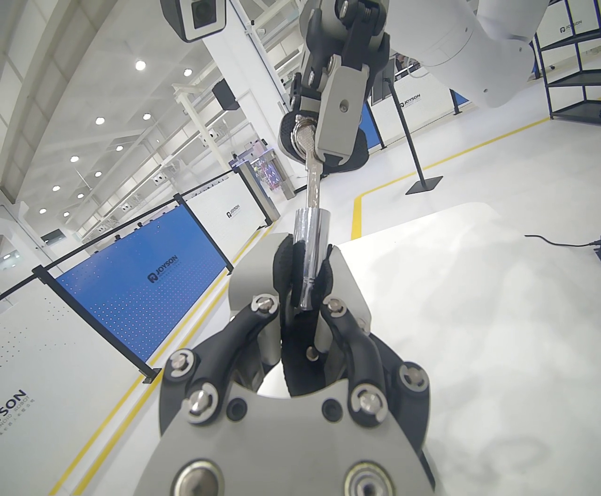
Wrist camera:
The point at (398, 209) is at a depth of 210 centimetres.
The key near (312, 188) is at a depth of 13 centimetres.
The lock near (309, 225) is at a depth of 12 centimetres.
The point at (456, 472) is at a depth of 19 centimetres.
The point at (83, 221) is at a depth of 563 centimetres.
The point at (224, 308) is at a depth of 228 centimetres.
